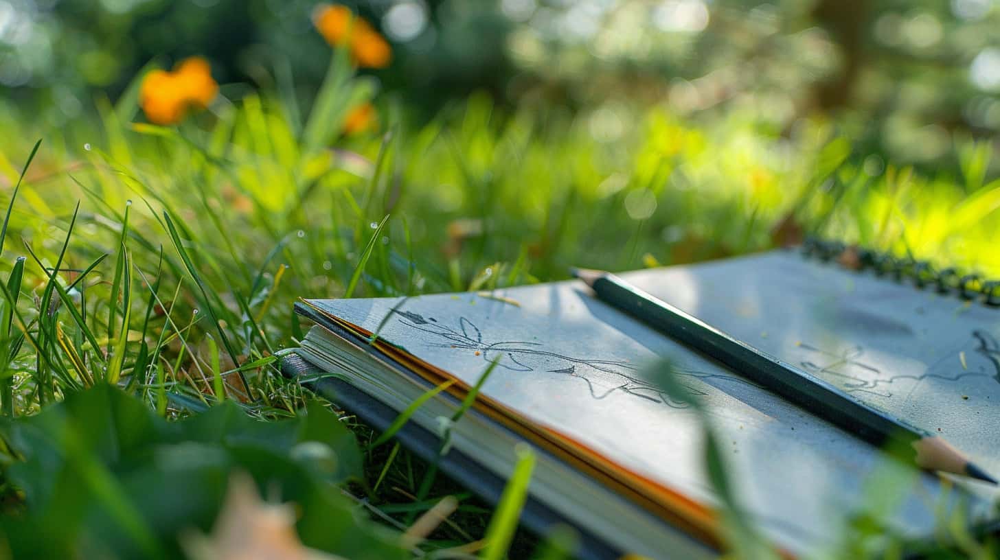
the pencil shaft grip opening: 0.8 centimeters.
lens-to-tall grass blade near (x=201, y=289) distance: 29.8 centimeters.
